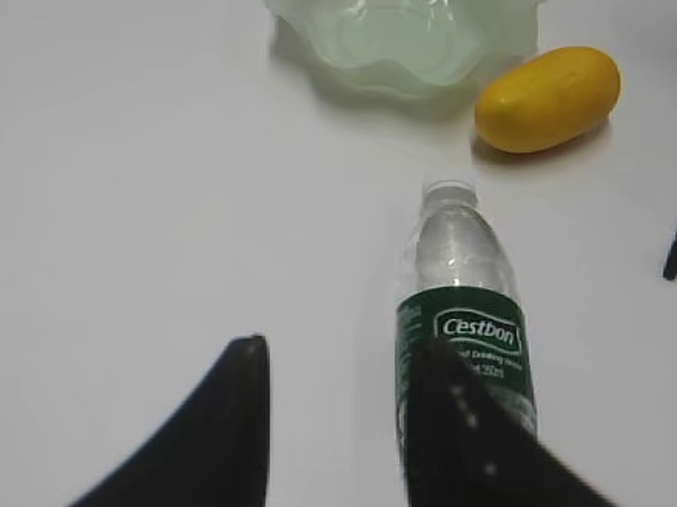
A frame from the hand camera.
hmm, the bottle seen at [460, 285]... left of my hand or right?
[A] left [B] right
=> B
How far does the arm still need to advance before the fingertips are even with the smooth yellow-orange mango seen at [559, 94]?
[A] 381 mm [B] 833 mm
=> A
Need to know: does aligning with the smooth yellow-orange mango seen at [559, 94] require a leftward move of the jaws?
[A] No [B] Yes
=> A
120 mm forward along the gripper axis — would that still leave it short of the bottle seen at [460, 285]?
[A] No [B] Yes
=> B
